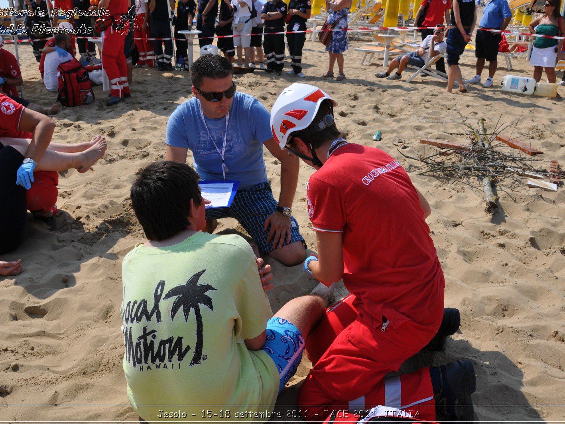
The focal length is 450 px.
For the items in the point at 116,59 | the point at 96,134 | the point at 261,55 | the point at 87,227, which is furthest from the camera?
the point at 261,55

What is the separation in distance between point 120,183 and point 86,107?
9.56 feet

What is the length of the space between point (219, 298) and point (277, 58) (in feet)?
25.7

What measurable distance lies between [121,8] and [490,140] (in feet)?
19.0

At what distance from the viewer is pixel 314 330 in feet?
8.39

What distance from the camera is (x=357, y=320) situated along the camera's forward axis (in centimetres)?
219

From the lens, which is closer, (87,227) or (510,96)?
(87,227)

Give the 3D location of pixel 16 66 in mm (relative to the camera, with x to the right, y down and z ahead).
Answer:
(-3701, -2026, 6390)

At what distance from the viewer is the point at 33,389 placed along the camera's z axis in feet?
7.61

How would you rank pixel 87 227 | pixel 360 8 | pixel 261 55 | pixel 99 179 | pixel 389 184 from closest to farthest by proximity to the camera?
pixel 389 184 → pixel 87 227 → pixel 99 179 → pixel 261 55 → pixel 360 8

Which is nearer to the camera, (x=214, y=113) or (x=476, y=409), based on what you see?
(x=476, y=409)

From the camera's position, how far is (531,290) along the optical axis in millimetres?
3087

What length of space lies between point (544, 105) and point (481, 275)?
509cm

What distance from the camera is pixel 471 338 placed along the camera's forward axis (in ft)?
8.93

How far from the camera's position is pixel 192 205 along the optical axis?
1.95m

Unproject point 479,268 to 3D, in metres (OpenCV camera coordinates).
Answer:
(1.42, 0.41, 3.27)

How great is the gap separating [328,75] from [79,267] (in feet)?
21.6

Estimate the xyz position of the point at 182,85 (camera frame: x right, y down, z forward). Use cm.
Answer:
(-174, -220, 794)

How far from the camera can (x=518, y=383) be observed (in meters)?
2.40

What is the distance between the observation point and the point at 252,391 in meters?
1.91

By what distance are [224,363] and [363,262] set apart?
2.52 ft

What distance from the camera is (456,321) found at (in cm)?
246

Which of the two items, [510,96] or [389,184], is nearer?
[389,184]
